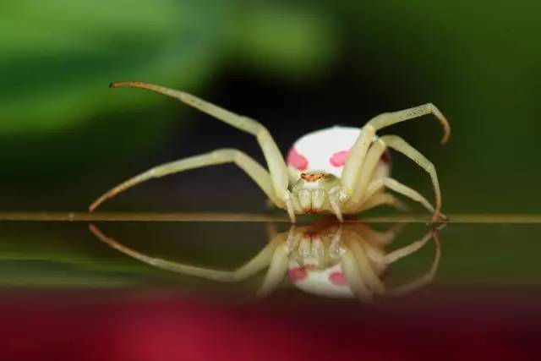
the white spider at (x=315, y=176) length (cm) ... 2
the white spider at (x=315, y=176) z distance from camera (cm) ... 8
